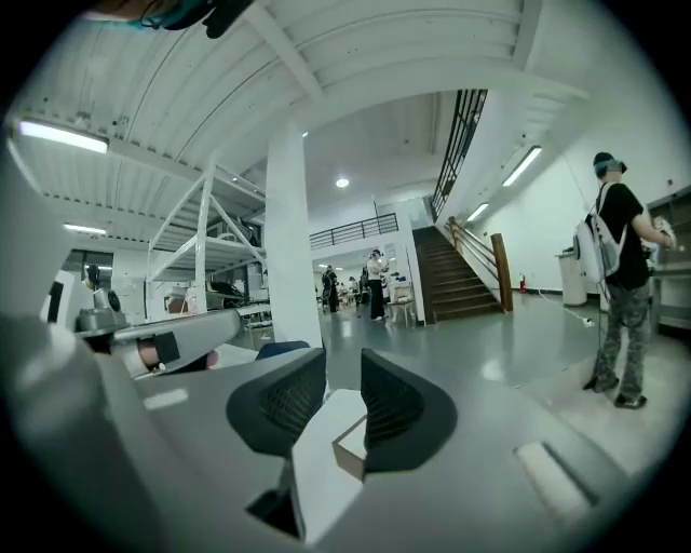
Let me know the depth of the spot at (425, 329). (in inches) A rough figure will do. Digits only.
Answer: 85
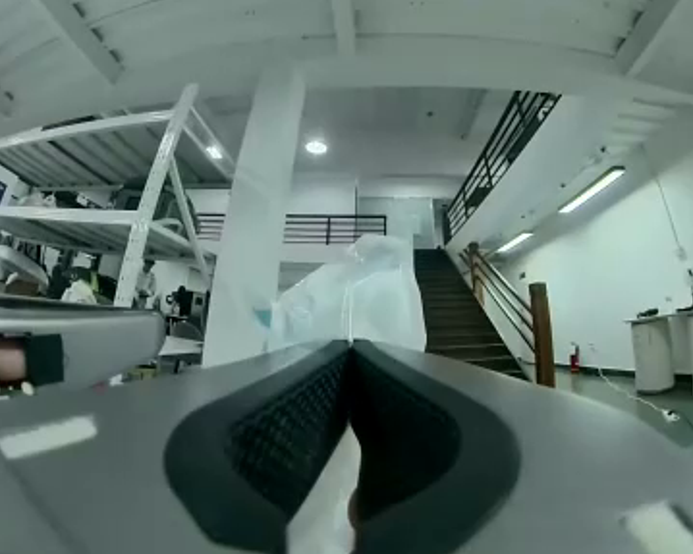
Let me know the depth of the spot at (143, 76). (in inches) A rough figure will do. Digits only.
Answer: 63
